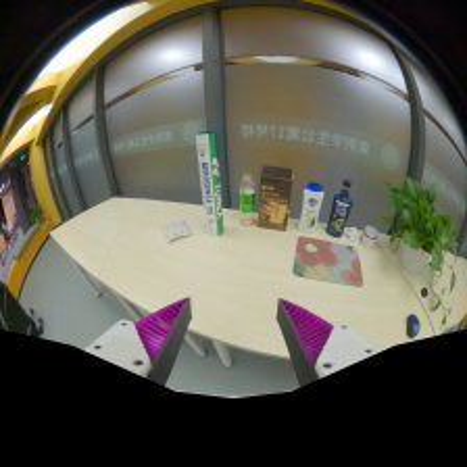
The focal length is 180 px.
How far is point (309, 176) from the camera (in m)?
0.758
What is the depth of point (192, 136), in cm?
80.9
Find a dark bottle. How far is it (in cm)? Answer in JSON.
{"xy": [340, 209], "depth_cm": 59.9}
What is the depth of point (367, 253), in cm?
57.8
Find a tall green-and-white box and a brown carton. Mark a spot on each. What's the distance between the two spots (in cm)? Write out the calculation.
Tall green-and-white box: at (209, 184), depth ≈ 58.2 cm
Brown carton: at (276, 199), depth ≈ 64.9 cm
Difference across the image ≈ 23.7 cm
Depth difference = 64.9 - 58.2 = 6.7 cm
Distance = √(difference across the image² + depth difference²) = √(23.7² + 6.7²) = 24.6 cm
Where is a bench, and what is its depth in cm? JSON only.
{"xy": [188, 261], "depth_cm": 60.3}
